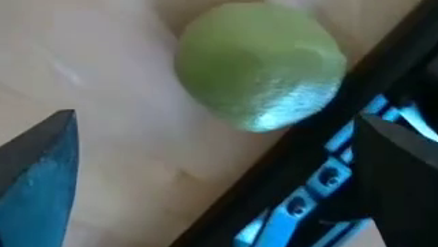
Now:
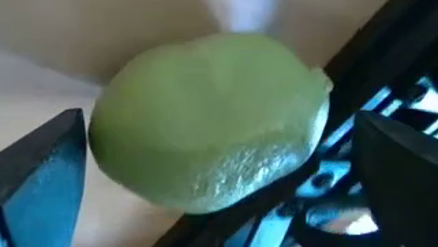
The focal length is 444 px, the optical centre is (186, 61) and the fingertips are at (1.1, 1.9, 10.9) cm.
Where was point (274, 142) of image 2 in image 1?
[312, 70]
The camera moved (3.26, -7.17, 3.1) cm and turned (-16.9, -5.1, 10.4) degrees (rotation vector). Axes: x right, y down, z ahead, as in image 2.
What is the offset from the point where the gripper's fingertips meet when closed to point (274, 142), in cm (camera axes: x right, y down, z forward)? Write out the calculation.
Same point in image 1: (312, 70)
Lens distortion: small
Without the rotation = (312, 70) rotated by (16.9, 5.1, -10.4) degrees = (350, -94)
Parallax in y = -94 − 142 = -236 px
Pixels from centre = -94 − 61 = -155 px
Depth = (focal length × move down − pixels from centre × move ahead) ÷ parallax = (444 × (-7.17) − (-155) × 3.1) ÷ (-236) = (-3183.48 − (-480.5)) ÷ (-236) = -2702.98 ÷ (-236) = 11.5 cm
Right of the camera = (x − centre x) × depth ÷ focal length = (274 − 186) × 11.5 ÷ 444 = 2.3 cm
Down from the camera = (y − centre y) × depth ÷ focal length = (142 − 61) × 11.5 ÷ 444 = 2.1 cm
Offset = (right, down, depth) − fingertips = (2.3, 2.1, 11.5) − (1.1, 1.9, 10.9) = (1.2, 0.2, 0.6) cm
Would closing now pinch that exact spot? yes
